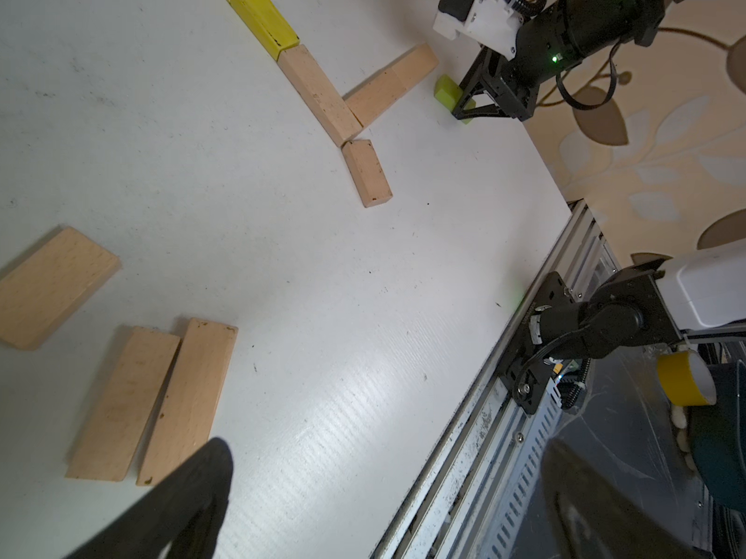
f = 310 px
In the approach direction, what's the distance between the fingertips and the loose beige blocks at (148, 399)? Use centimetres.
6.7 centimeters
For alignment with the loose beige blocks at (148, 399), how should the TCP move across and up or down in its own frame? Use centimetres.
Left 13.5 centimeters and down 5.0 centimeters
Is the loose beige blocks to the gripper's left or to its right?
Left
